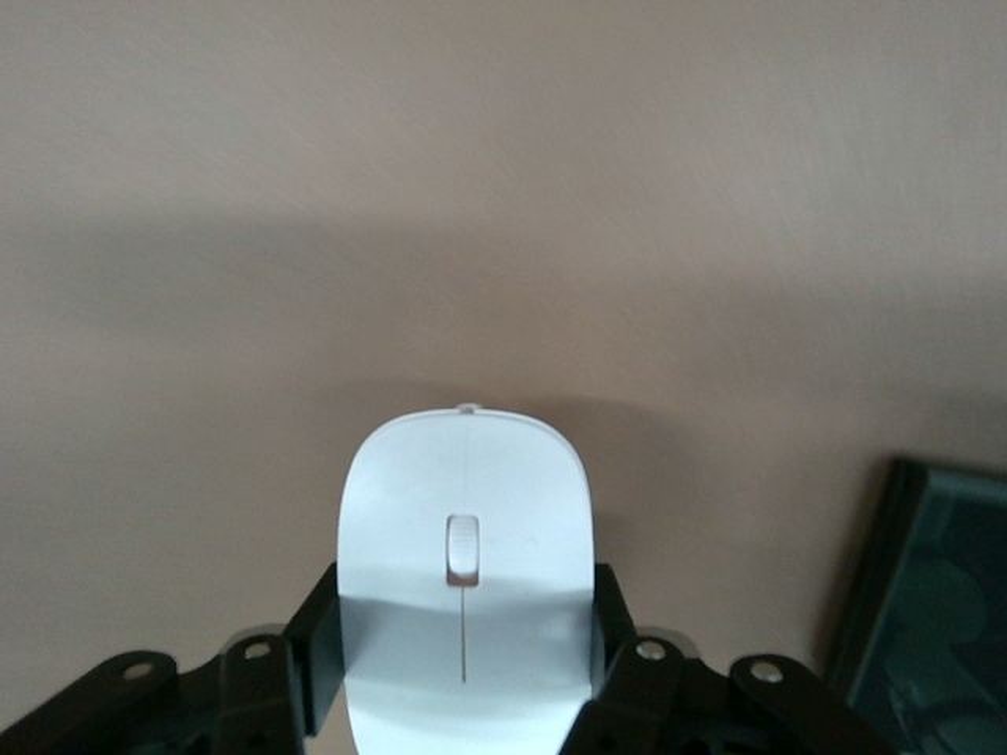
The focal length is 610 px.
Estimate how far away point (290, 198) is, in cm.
15.8
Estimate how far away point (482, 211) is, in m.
0.154
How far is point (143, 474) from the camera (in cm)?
18.3
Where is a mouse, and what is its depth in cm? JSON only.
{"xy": [468, 567], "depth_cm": 12.6}
